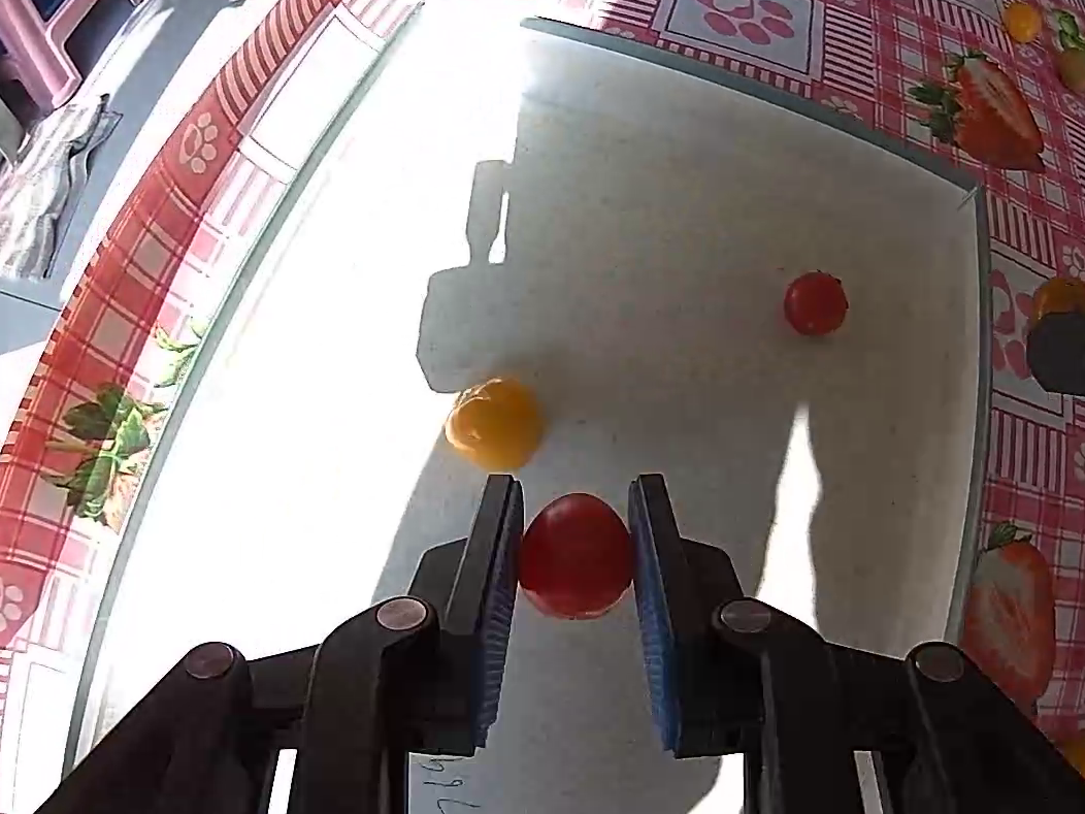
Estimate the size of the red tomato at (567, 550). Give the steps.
Actual size ≈ 2.3 cm
Edges: (534, 517), (617, 601)
Size in the image = √((617 - 534)² + (601 - 517)²) = 118 px
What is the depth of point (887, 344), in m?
0.192
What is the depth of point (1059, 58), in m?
0.265
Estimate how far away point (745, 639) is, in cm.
7.5
